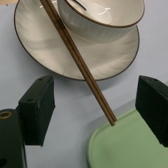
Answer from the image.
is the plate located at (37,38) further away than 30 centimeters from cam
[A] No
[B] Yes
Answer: A
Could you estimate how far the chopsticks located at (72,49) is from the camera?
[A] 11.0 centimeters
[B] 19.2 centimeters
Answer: B
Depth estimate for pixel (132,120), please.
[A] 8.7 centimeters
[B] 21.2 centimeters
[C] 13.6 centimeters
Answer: B
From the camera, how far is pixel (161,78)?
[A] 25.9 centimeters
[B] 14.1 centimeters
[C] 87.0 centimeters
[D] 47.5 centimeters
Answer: A
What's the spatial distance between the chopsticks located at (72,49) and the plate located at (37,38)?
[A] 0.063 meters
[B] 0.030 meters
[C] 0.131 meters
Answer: A
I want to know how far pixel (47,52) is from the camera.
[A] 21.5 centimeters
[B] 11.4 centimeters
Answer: A
